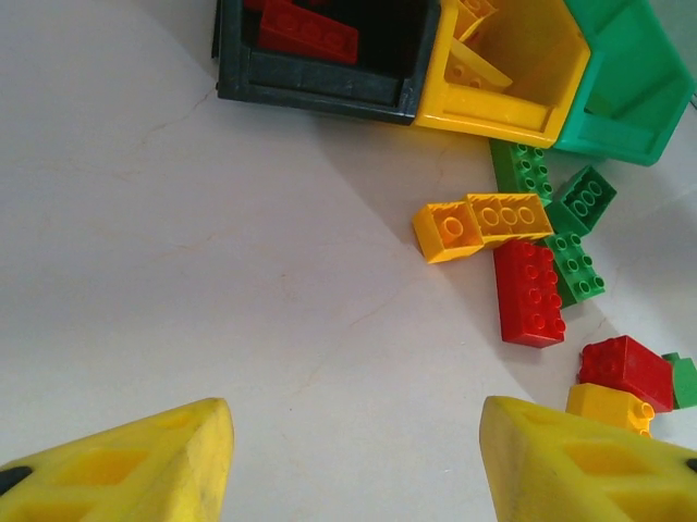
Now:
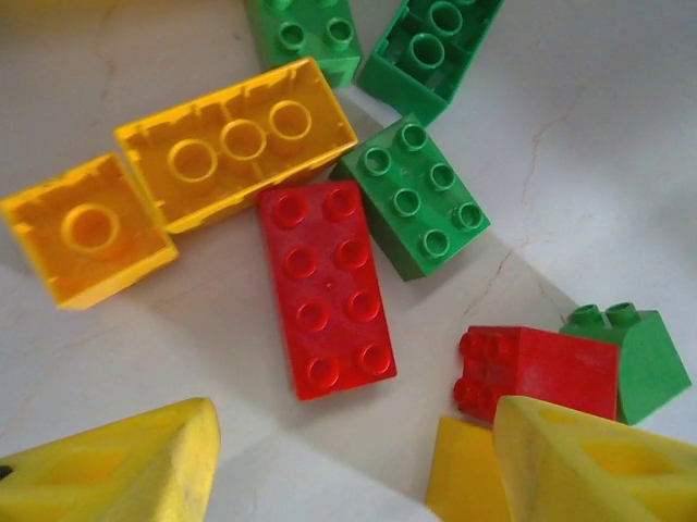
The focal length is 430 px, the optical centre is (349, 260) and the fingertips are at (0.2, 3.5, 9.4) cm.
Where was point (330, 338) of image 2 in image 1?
[540, 308]
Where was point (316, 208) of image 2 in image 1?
[537, 252]
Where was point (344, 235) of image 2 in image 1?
[547, 268]
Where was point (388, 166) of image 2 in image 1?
[565, 248]
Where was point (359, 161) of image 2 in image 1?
[553, 241]
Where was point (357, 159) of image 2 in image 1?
[551, 240]
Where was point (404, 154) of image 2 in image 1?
[570, 246]
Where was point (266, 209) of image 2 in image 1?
[513, 247]
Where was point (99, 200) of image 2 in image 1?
[457, 217]
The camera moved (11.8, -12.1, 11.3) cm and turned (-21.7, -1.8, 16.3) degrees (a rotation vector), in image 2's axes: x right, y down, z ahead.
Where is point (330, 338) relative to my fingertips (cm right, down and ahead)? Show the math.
In image 1: (540, 308)
Lens distortion: small
Corrected for the turn = (540, 308) rotated by (21.7, 1.8, -16.3) degrees = (550, 81)
Disparity in y = 81 - 338 = -257 px
Pixels from centre = 81 - 260 = -179 px
Depth = (focal length * move down - pixels from centre * move ahead) / disparity = (430 * (-12.1) - (-179) * 11.3) / (-257) = (-5203 - (-2022.7)) / (-257) = -3180.3 / (-257) = 12.4 cm
Right of the camera = (x - centre x) * depth / focal length = (330 - 349) * 12.4 / 430 = -0.5 cm
Down from the camera = (y - centre y) * depth / focal length = (338 - 260) * 12.4 / 430 = 2.2 cm
Offset = (right, down, depth) - fingertips = (-0.5, 2.2, 12.4) - (0.2, 3.5, 9.4) = (-0.7, -1.3, 3.0) cm
Between the fingers? no
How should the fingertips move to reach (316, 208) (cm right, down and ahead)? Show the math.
In image 1: (537, 252)
Lens distortion: small
Corrected for the turn = (537, 252) rotated by (21.7, 1.8, -16.3) degrees = (539, 16)
Disparity in x = 539 - 316 = 223 px
Pixels from centre = 539 - 349 = 190 px
Depth = (focal length * move right - pixels from centre * move ahead) / disparity = (430 * 11.8 - 190 * 11.3) / 223 = (5074 - 2147) / 223 = 2927 / 223 = 13.1 cm
Right of the camera = (x - centre x) * depth / focal length = (316 - 349) * 13.1 / 430 = -1.0 cm
Down from the camera = (y - centre y) * depth / focal length = (208 - 260) * 13.1 / 430 = -1.6 cm
Offset = (right, down, depth) - fingertips = (-1.0, -1.6, 13.1) - (0.2, 3.5, 9.4) = (-1.2, -5.1, 3.7) cm
Between the fingers? no
